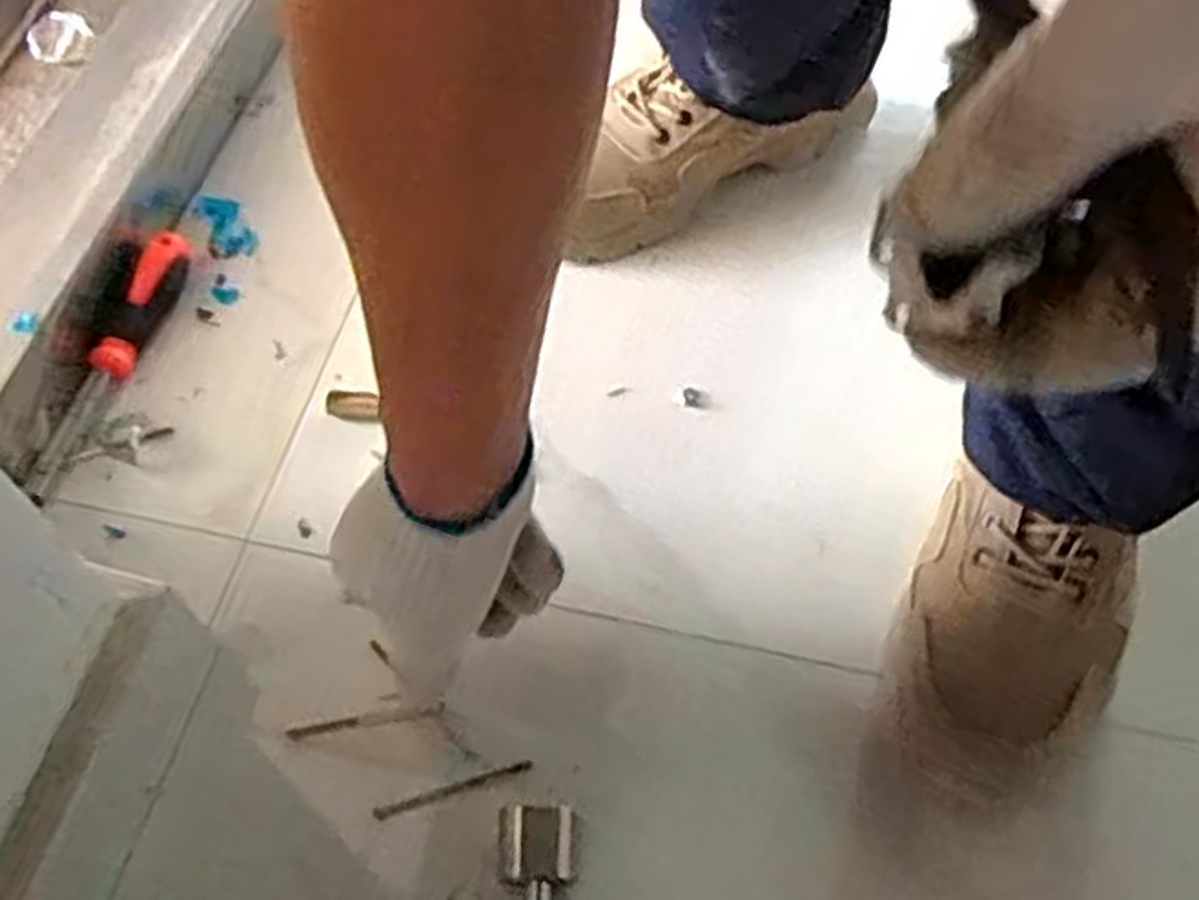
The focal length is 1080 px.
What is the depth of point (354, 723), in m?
0.545
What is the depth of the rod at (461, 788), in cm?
53.0
